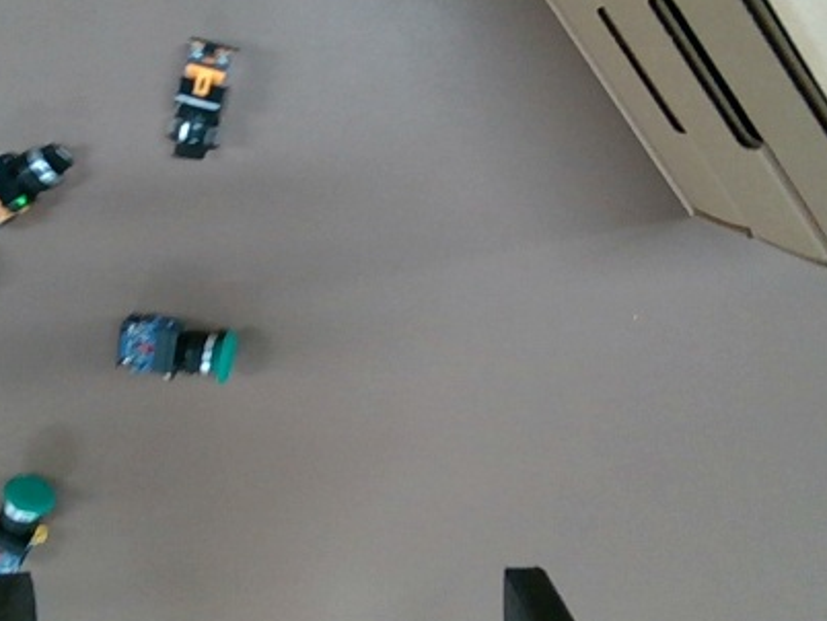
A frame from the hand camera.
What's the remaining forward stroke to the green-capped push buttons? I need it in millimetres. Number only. 391
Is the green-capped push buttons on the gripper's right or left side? left
